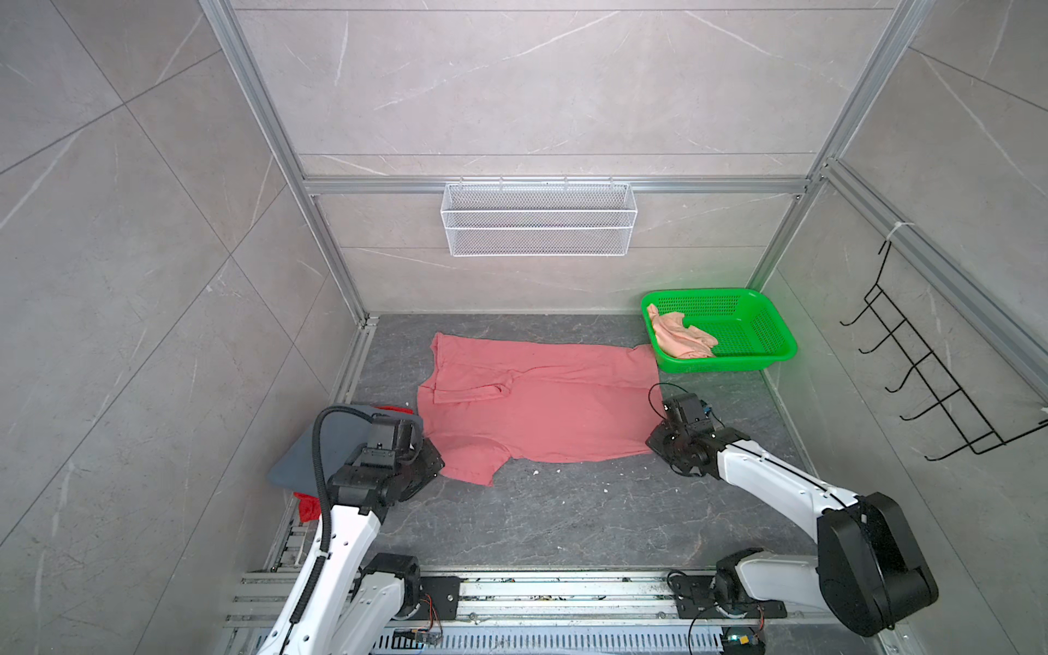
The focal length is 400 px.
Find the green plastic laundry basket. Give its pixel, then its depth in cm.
(690, 331), 113.3 cm
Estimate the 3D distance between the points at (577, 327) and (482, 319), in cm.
29.0
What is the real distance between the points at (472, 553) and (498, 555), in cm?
5.4
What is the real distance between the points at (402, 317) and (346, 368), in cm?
21.8
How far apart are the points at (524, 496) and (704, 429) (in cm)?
41.0
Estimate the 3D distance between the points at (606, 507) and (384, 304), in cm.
88.2
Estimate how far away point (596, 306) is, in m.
1.255
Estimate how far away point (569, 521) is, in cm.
84.5
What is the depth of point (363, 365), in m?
1.113
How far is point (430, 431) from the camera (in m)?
0.959
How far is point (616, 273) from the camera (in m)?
1.160
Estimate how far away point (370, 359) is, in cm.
112.8
